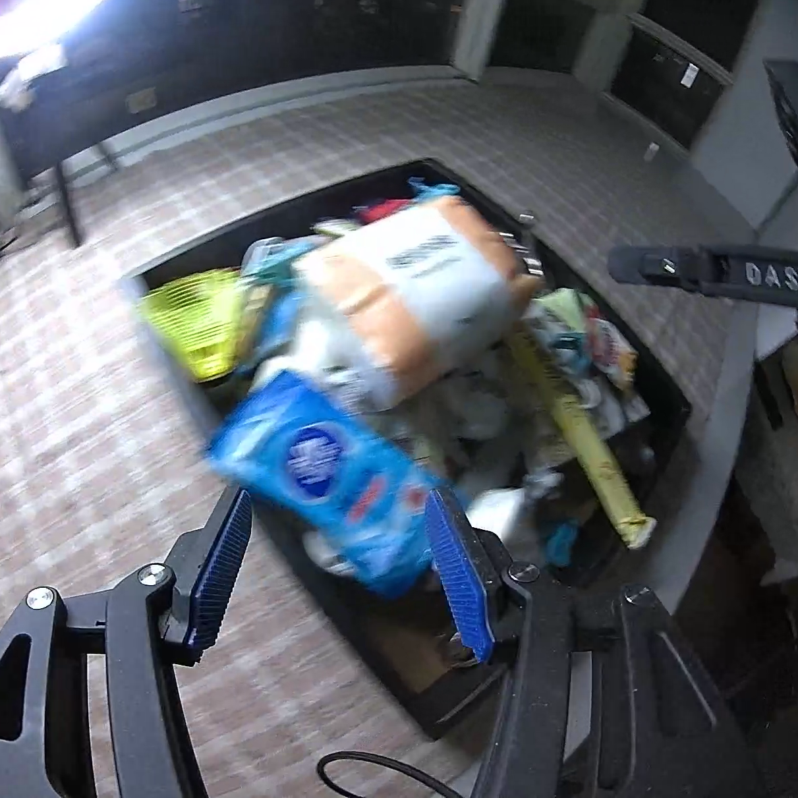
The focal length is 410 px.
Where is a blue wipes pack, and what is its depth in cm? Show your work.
Position in the image: (285, 442)
Endpoints: (306, 520), (374, 432)
Size in pixels = √((374 - 306)² + (520 - 432)²) = 111 px
True size ≈ 5.5 cm
Distance from the camera = focal length · true size / size in pixels = 410 · 5.5 / 111 = 20.3 cm
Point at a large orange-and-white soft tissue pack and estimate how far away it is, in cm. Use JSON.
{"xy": [416, 290], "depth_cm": 18.8}
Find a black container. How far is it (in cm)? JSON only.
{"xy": [395, 635], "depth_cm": 20.3}
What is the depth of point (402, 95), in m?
0.527
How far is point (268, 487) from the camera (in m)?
0.189
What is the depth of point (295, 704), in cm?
18.0
